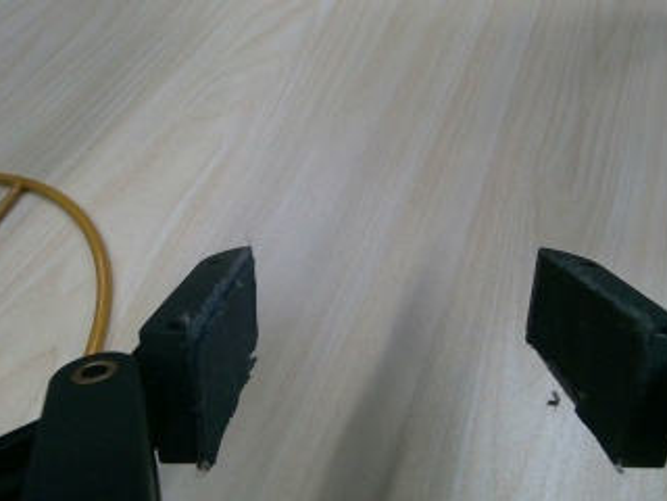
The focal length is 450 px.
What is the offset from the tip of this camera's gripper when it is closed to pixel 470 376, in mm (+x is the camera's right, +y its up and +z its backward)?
(35, -39, -51)

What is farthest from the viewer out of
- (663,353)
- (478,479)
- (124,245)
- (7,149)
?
(7,149)

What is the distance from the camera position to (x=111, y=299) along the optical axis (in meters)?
0.184

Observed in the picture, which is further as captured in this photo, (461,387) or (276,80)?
(276,80)

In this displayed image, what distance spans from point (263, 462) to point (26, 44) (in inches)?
10.54

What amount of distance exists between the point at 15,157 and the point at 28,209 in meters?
0.035

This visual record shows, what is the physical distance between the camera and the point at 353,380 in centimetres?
16.5

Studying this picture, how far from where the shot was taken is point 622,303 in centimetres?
7.3

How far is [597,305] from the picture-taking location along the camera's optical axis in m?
0.078

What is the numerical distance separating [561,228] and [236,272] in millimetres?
158

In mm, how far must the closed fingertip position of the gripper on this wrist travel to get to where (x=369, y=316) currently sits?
66

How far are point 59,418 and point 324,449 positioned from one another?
0.110 m

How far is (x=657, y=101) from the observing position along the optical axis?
0.230m

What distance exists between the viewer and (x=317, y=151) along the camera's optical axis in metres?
0.219

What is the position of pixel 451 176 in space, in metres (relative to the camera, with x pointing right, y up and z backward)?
(0.055, 0.035, -0.209)

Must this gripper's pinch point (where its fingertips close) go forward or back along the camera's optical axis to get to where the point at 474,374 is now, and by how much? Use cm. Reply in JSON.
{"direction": "forward", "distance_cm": 5.1}

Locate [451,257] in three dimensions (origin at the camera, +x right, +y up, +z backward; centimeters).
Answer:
(5.0, -0.3, -18.8)

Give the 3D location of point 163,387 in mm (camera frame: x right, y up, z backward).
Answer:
(-26, -21, -72)

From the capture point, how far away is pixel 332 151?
219 mm

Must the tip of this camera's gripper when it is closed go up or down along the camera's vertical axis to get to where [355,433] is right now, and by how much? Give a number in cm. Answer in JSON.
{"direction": "down", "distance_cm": 5.6}

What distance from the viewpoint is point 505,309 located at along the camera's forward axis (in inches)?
6.92

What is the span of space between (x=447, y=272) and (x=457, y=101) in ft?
0.332

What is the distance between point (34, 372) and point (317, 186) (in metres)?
0.133

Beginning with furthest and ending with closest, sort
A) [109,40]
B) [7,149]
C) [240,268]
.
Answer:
[109,40] → [7,149] → [240,268]

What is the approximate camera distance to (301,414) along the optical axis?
160 millimetres

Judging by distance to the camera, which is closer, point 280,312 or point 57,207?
point 280,312

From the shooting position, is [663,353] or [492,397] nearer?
[663,353]
